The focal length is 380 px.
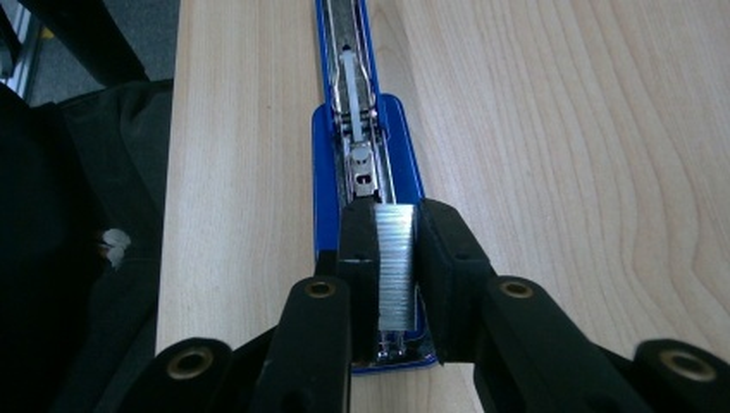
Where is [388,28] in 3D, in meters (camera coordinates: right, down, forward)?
(0.014, -0.106, 0.222)

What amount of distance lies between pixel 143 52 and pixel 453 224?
1232mm

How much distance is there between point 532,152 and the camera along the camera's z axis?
0.190 meters

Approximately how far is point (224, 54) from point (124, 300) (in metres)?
0.189

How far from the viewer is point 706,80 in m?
0.193

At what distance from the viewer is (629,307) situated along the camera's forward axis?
6.45 inches

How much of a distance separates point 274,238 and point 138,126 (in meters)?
0.203

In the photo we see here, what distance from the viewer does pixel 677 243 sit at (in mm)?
170

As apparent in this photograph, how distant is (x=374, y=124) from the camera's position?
168 millimetres

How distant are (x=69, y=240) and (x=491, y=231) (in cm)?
26.7

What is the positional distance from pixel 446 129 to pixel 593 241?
89 millimetres

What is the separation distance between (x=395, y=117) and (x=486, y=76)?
6.0 cm

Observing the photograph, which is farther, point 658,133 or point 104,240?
point 104,240

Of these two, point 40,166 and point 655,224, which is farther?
point 40,166

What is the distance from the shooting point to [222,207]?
0.197m

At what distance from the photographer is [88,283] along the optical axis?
0.865ft

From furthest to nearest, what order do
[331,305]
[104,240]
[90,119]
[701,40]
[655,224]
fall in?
[90,119], [104,240], [701,40], [655,224], [331,305]

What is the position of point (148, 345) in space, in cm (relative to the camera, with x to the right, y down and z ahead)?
(-15.2, 9.8, 26.3)

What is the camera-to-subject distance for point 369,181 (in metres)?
0.163

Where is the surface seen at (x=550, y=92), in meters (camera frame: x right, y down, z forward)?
(0.099, -0.061, 0.199)

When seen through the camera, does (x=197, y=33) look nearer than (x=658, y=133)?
No

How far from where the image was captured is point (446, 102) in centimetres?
20.3

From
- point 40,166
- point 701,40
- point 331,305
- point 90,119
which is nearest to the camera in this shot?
point 331,305
